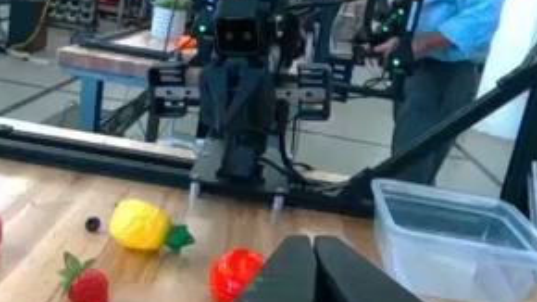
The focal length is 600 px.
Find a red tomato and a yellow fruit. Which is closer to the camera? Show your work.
Red tomato: at (236, 267), depth: about 50.0 cm
Yellow fruit: at (145, 230), depth: about 57.1 cm
Depths: 50.0 < 57.1
Closer: red tomato
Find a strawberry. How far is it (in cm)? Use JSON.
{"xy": [84, 280], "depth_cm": 46.9}
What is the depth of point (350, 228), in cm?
73.3
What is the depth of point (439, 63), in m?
1.873
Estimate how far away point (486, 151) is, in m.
3.769
